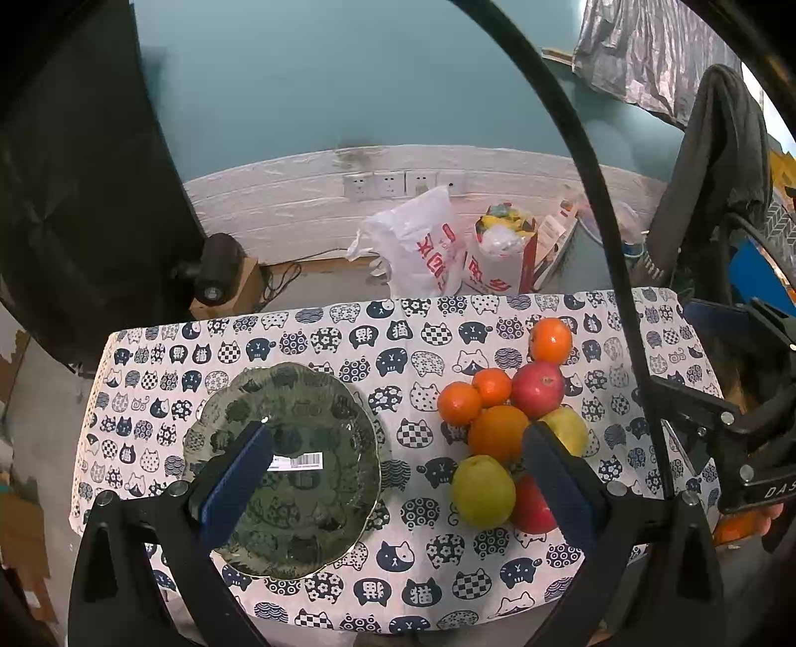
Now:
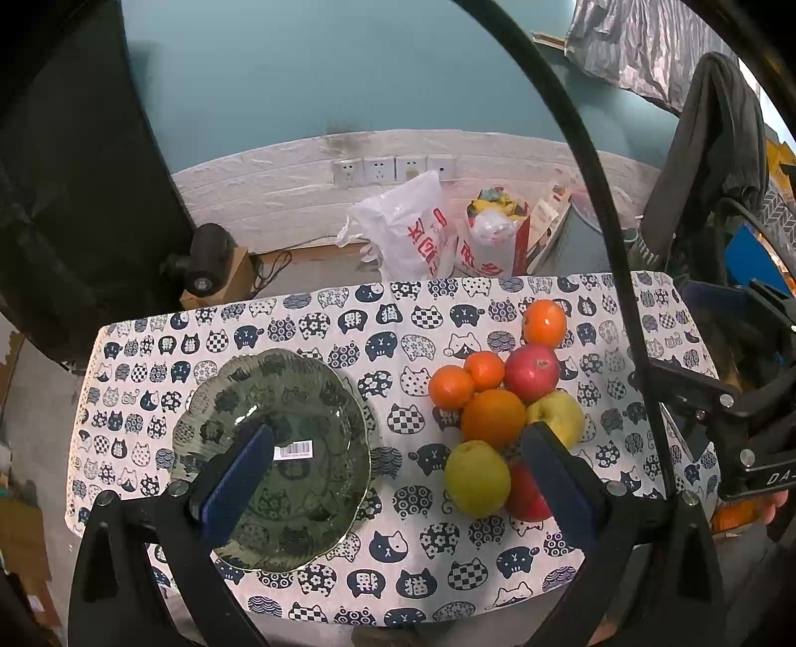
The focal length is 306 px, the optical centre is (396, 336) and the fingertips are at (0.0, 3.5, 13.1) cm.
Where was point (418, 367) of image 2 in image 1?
[427, 383]
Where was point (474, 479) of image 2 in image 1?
[480, 492]
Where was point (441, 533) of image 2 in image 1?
[446, 544]
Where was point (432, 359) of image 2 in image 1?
[441, 375]
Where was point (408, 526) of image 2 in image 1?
[415, 537]
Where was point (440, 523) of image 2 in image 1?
[446, 534]
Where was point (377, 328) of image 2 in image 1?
[388, 344]
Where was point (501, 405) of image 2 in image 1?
[508, 420]
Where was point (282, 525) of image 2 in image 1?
[291, 534]
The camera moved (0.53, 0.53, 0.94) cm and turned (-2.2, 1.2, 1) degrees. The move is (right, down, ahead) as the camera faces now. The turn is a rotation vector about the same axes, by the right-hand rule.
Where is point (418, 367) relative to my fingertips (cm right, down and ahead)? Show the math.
Same point in image 1: (427, 383)
Lens distortion: small
With the camera's turn undone = (427, 383) rotated by (2.2, -1.2, -1) degrees = (421, 370)
Shift in x = 421 - 418 = 3 px, too small to triangulate
Depth by eye: about 35.2 cm
Right of the camera = (x - centre x) * depth / focal length = (418 - 396) * 35.2 / 306 = 2.5 cm
Down from the camera = (y - centre y) * depth / focal length = (367 - 336) * 35.2 / 306 = 3.6 cm
From the fingertips = (right, down, depth) - fingertips = (2.5, 3.6, 35.2) - (0.0, 3.5, 13.1) = (2.5, 0.1, 22.1) cm
Between the fingers? no
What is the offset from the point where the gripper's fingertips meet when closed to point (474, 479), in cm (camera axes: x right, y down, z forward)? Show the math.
Same point in image 1: (480, 492)
Lens distortion: too large to triangulate
Depth by eye: about 23.5 cm
Right of the camera: about 6.6 cm
Down from the camera: about 12.3 cm
From the fingertips = (right, down, depth) - fingertips = (6.6, 12.3, 23.5) - (0.0, 3.5, 13.1) = (6.6, 8.8, 10.4) cm
Between the fingers? no
